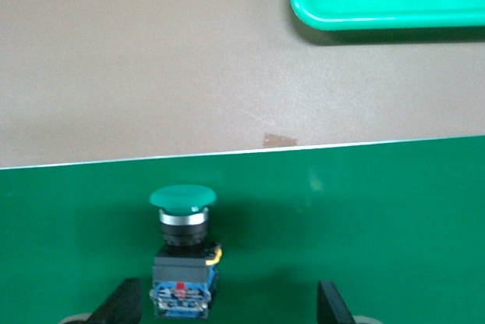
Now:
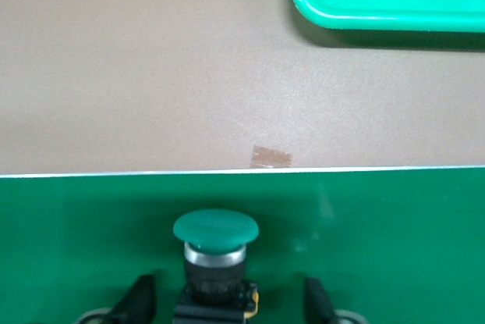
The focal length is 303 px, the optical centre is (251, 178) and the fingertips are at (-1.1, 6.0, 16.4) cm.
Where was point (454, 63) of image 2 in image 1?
[435, 53]
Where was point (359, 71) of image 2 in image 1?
[351, 65]
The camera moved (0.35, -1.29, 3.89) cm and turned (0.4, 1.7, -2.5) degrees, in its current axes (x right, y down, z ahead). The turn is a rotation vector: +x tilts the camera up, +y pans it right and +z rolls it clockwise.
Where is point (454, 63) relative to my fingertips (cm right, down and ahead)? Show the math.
Same point in image 1: (435, 53)
Lens distortion: small
With the camera's turn undone = (435, 53) rotated by (-0.4, -1.7, 2.5) degrees = (428, 65)
Parallax in x = 428 − 454 = -26 px
Pixels from centre = 428 − 251 = 177 px
Depth = (focal length × move right − pixels from centre × move ahead) / parallax = (303 × 0.35 − 177 × 3.89) / (-26) = (106.05 − 688.53) / (-26) = -582.48 / (-26) = 22.4 cm
Right of the camera ≈ 15.2 cm
Down from the camera ≈ -8.6 cm
From the fingertips = (right, down, depth) − fingertips = (15.2, -8.6, 22.4) − (-1.1, 6.0, 16.4) = (16.3, -14.6, 6.0) cm
Between the fingers? no
